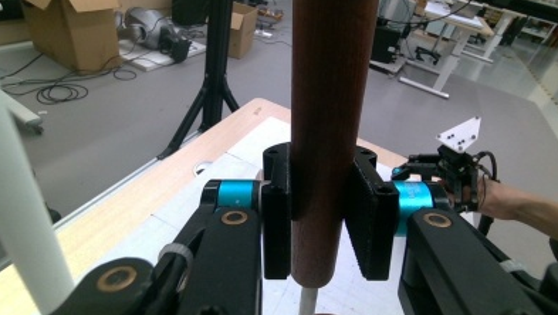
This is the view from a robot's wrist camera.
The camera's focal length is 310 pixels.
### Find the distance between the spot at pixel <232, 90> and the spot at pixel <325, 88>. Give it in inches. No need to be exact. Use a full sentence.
The distance separating the spot at pixel <232, 90> and the spot at pixel <325, 88> is roughly 87 in.

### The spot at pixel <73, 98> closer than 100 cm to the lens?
No

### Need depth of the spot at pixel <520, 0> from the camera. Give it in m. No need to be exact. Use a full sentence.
Looking through the camera, the spot at pixel <520, 0> is about 0.90 m away.

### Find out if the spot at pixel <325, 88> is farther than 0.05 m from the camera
Yes

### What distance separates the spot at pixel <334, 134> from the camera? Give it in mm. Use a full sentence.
From the viewpoint of this photo, the spot at pixel <334, 134> is 82 mm away.

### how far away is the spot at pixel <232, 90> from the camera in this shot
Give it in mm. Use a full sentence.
The camera is separated from the spot at pixel <232, 90> by 2211 mm.

